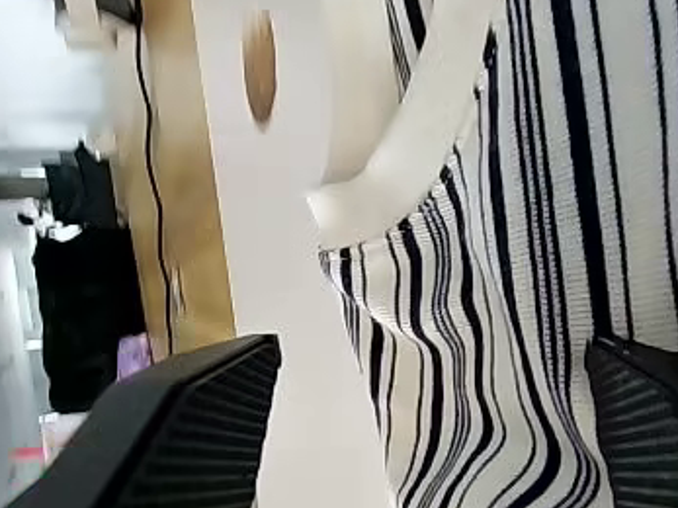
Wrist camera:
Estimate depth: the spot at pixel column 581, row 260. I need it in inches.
3.7in from the camera.

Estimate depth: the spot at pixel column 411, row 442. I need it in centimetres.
It's roughly 14.5cm from the lens.

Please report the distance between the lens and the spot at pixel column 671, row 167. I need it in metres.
Somewhere near 0.076m.

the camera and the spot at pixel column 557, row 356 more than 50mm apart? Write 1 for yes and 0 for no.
1

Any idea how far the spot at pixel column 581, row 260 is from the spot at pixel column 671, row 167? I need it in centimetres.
Around 2.2cm, point to point.

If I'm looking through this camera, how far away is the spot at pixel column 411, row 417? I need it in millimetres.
Depth: 145mm.

